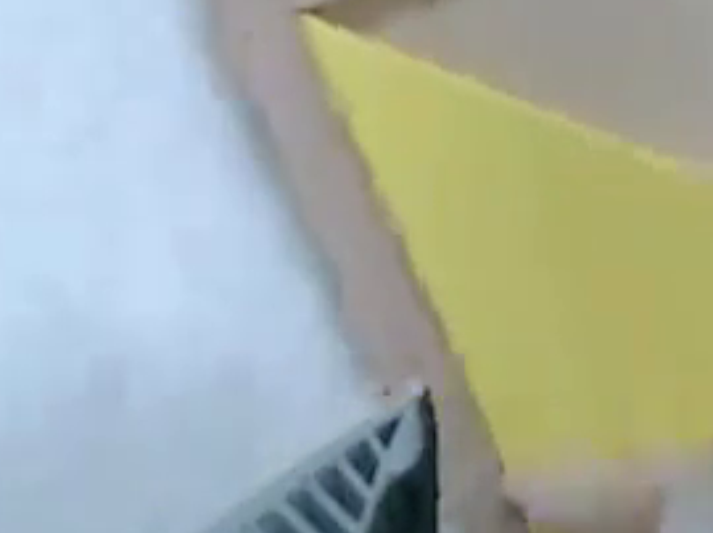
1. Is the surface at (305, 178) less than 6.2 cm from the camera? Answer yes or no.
No.
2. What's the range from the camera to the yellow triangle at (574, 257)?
14.7 cm.
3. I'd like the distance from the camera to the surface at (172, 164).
16.2 cm.
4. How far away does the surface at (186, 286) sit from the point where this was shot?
16.4 cm.
